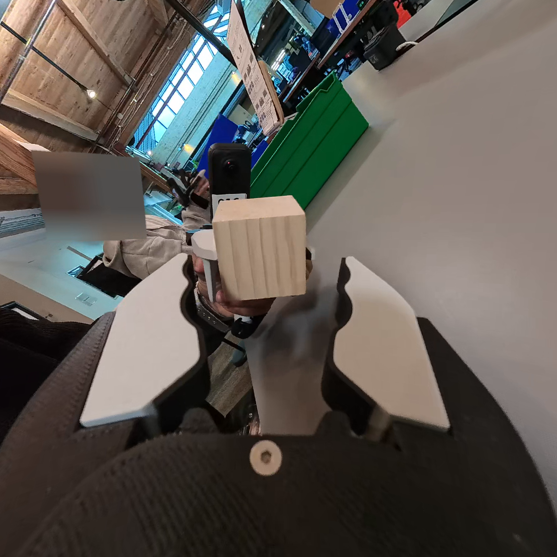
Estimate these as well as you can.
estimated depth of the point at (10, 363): 11 in.
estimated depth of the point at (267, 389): 10 in.
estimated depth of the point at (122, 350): 3 in.
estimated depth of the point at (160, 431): 3 in.
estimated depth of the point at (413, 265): 8 in.
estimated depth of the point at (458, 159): 9 in.
